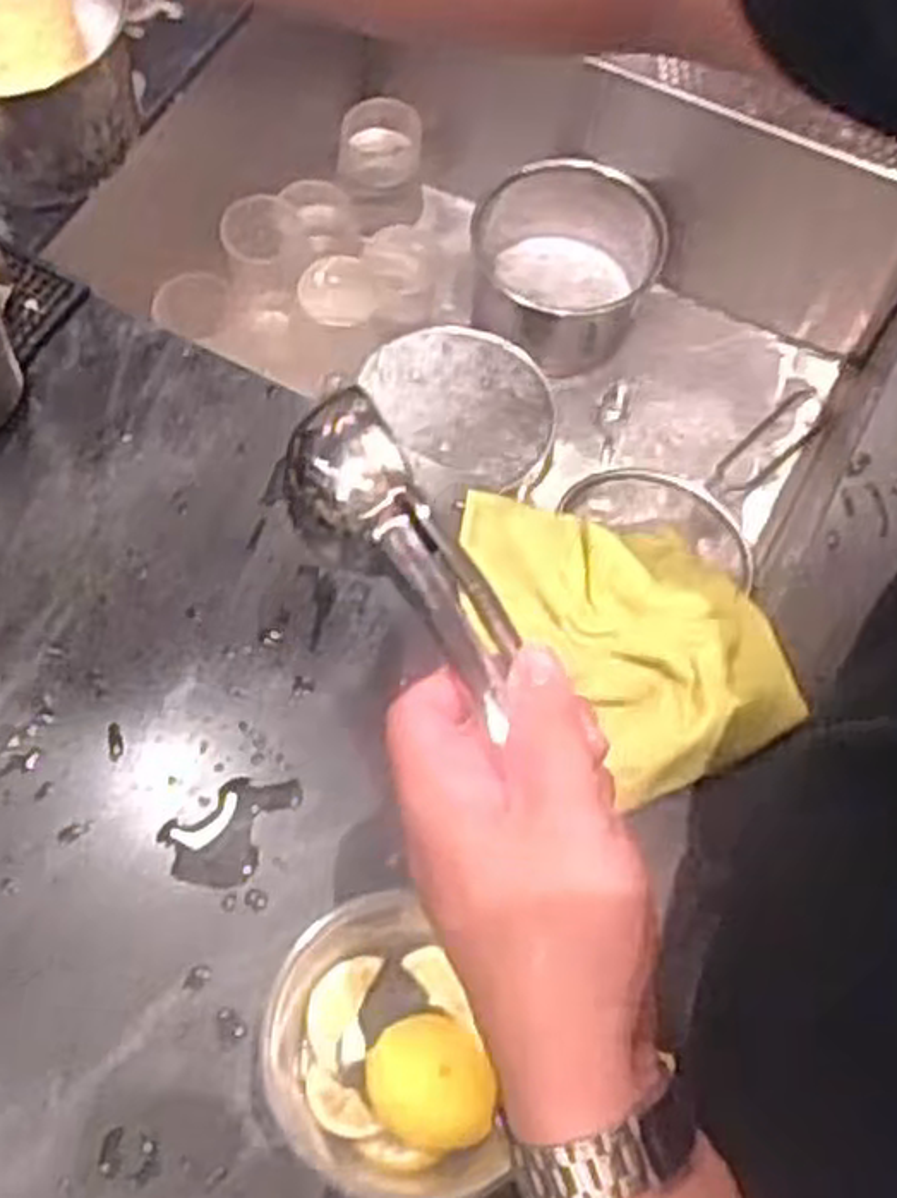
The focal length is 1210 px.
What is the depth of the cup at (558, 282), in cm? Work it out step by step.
Endpoints: (569, 158), (569, 377)
Actual size ≈ 18.6 cm
Size in pixels = 377 − 158 = 219 px
Depth = focal length × actual size ÷ size in pixels = 1210 × 18.6 ÷ 219 = 102.8 cm
